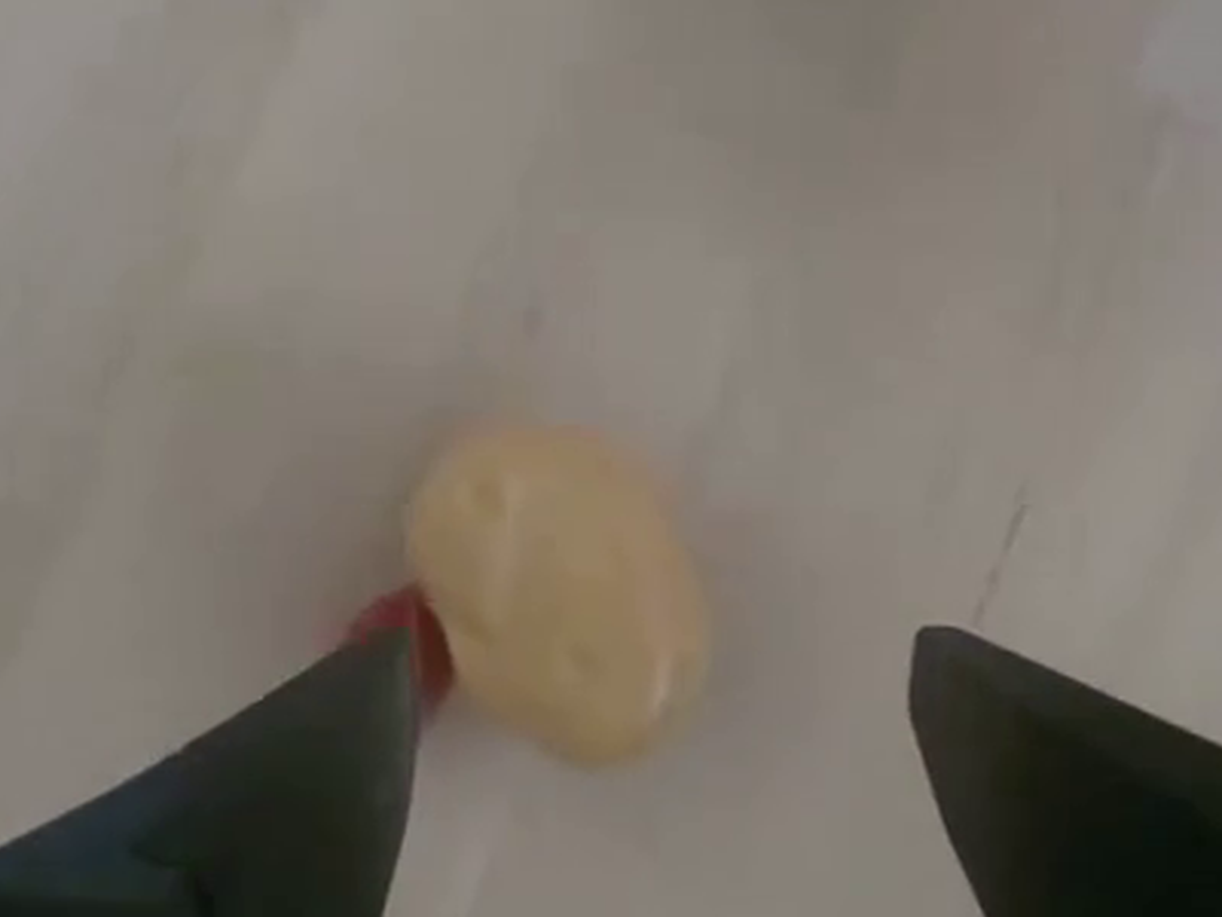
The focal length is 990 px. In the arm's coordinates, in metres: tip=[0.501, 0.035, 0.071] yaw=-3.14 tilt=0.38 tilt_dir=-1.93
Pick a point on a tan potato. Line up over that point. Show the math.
Tan potato: at (551, 563)
Going straight down, the gripper lands at: (585, 631)
Offset right in the picture ~ -0.006 m
Offset up in the picture ~ 0.010 m
Picture right, in the arm's axes = (cos(yaw), sin(yaw)) = (cos(-3.14), sin(-3.14)) = (-1.000, -0.002)
Picture up, in the arm's axes = (-sin(yaw), cos(yaw)) = (0.002, -1.000)
Move = offset right * picture right + offset up * picture up = -0.006 * (-1.000, -0.002) + 0.010 * (0.002, -1.000) = (0.006, -0.010) m
Goal = tip + move = (0.501, 0.035) + (0.006, -0.010) = (0.507, 0.025) m
Length of the move = sqrt(0.006**2 + (-0.010)**2) = 0.012 m
Lined up to begin with (within 0.02 m)? 0.012 < 0.02, so yes
